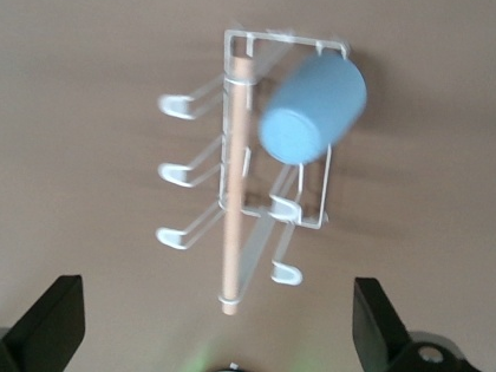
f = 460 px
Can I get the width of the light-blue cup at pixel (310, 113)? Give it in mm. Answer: 71 mm
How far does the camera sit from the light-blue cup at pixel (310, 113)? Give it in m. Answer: 0.365 m
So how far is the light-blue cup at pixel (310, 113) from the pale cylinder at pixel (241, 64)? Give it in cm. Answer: 6.8 cm
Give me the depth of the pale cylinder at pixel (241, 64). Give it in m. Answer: 0.349 m
